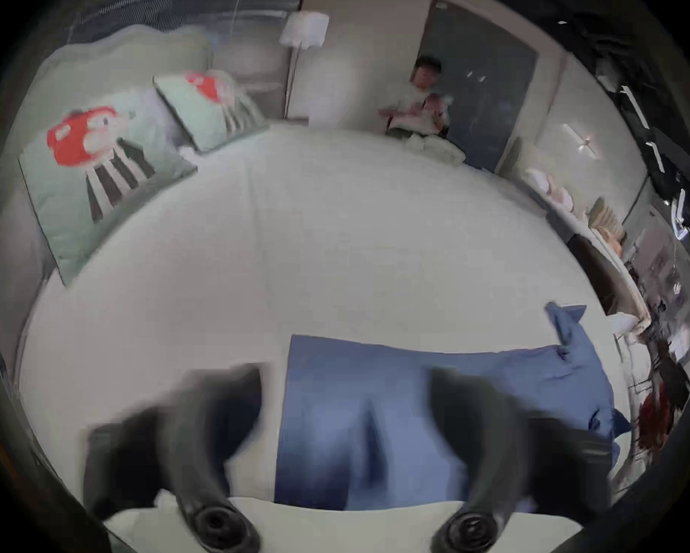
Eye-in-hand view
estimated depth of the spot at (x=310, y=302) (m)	0.231
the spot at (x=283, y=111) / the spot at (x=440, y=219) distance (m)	2.374
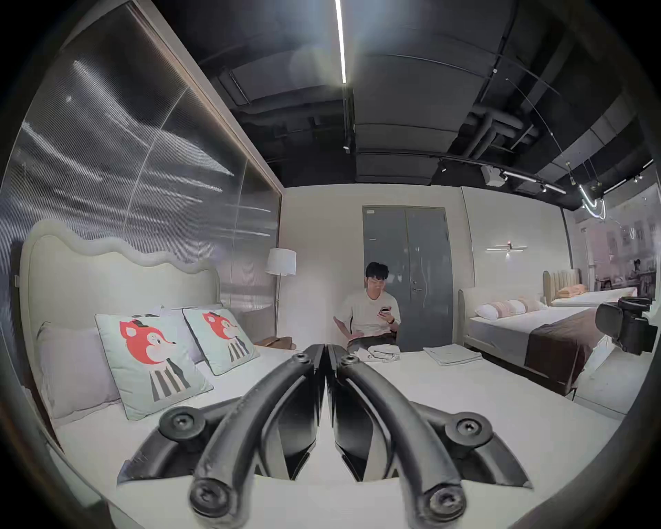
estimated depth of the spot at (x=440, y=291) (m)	2.755
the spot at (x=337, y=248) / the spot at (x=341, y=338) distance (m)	1.389
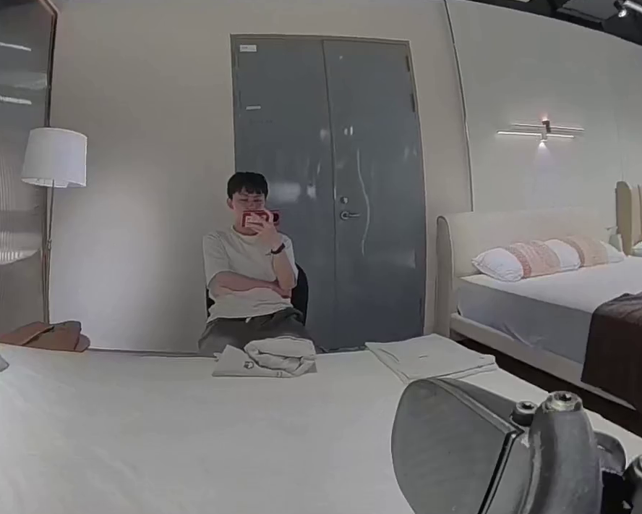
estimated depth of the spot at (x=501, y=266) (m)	2.775
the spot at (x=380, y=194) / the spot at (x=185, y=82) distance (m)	1.656
